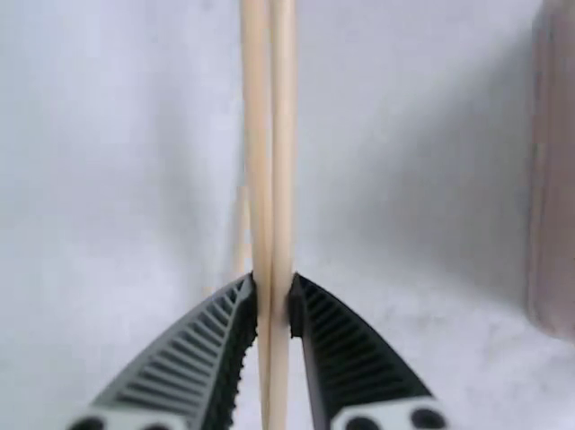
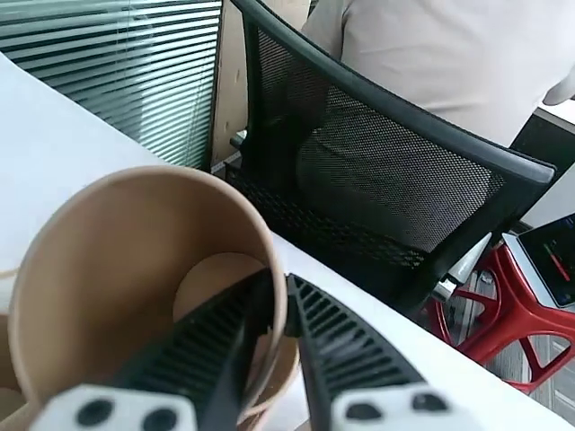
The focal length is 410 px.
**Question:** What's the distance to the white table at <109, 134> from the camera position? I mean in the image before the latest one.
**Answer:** 0.177 meters

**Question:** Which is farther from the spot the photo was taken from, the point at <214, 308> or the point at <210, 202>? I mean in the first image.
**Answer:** the point at <210, 202>

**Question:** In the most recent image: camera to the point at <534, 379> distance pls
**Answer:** 1.188 meters

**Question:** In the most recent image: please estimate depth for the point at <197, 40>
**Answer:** 1.132 meters

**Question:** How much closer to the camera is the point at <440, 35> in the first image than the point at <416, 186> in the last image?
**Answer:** 0.384 meters

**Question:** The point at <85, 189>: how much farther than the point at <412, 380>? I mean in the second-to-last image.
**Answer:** 0.096 meters

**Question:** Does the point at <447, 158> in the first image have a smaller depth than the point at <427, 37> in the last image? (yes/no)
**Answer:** yes

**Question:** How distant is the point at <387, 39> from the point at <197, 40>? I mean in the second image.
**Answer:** 0.718 meters

